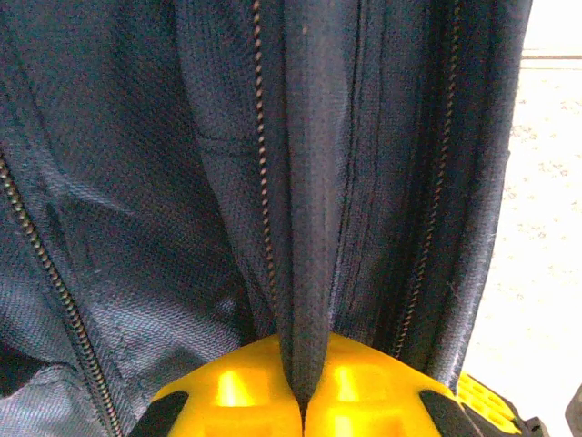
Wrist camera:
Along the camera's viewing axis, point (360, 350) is 77 millimeters out.
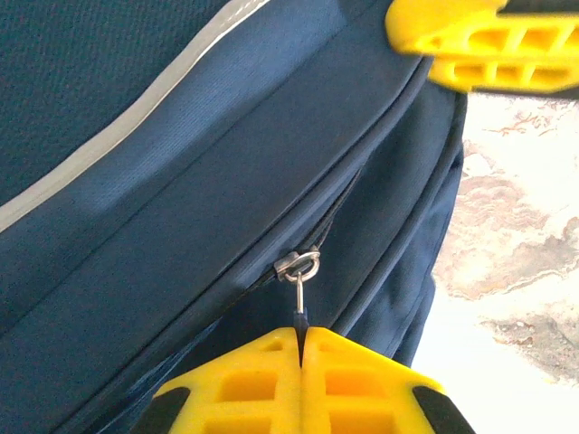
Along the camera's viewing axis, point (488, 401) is 253 millimeters out.
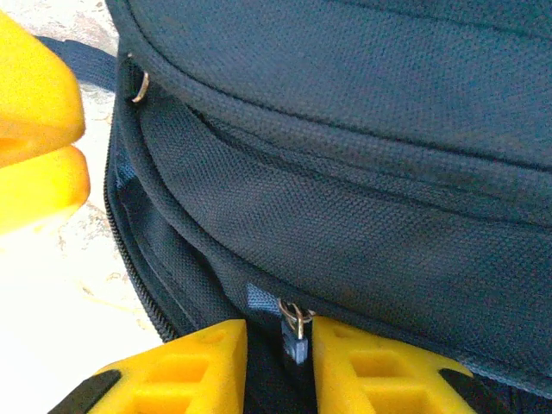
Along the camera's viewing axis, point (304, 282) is 80 millimeters out.
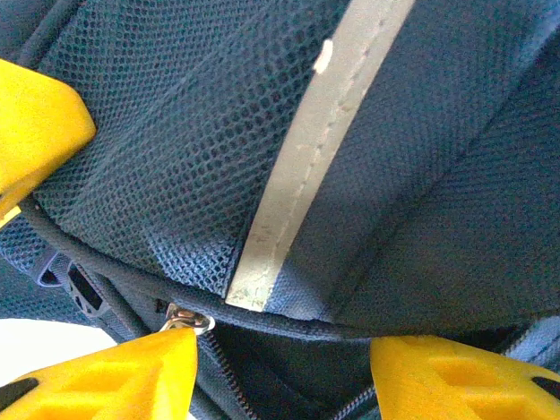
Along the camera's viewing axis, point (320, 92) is 72 millimeters out.
